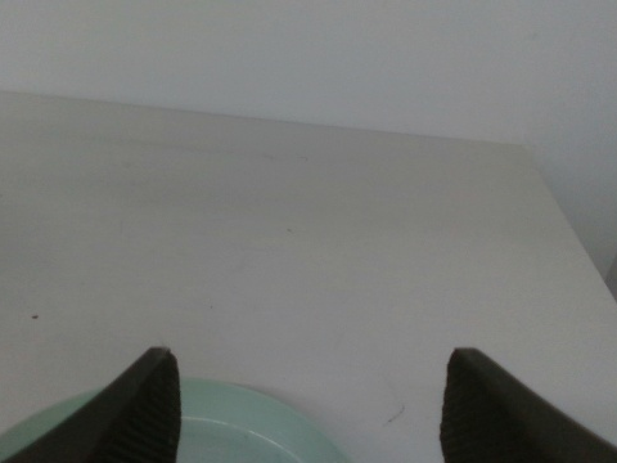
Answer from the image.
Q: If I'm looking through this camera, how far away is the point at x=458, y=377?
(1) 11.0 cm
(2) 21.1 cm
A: (1)
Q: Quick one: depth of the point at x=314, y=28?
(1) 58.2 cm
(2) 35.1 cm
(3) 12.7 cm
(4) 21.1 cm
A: (1)
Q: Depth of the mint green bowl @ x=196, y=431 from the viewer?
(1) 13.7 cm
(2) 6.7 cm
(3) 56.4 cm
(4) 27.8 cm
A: (4)
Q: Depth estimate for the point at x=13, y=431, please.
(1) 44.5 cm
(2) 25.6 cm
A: (2)
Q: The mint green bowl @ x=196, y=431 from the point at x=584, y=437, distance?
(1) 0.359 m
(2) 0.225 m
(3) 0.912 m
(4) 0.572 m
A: (2)
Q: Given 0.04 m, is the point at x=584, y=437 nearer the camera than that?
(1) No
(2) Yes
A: (1)
